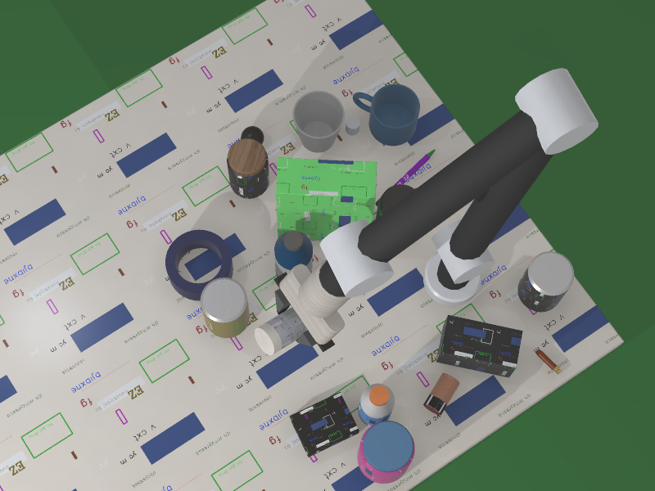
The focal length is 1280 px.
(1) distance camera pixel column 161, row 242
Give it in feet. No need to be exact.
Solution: It's 7 ft away.
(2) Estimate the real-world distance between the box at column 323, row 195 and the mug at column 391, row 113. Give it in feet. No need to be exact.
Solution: ~1 ft
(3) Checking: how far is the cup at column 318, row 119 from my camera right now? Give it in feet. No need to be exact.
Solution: 7 ft from the camera.
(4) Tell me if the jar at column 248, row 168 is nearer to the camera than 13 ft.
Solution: yes
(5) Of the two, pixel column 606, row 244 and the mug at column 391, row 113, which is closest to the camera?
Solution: I'd say the mug at column 391, row 113.
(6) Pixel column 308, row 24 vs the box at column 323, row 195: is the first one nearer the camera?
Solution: no
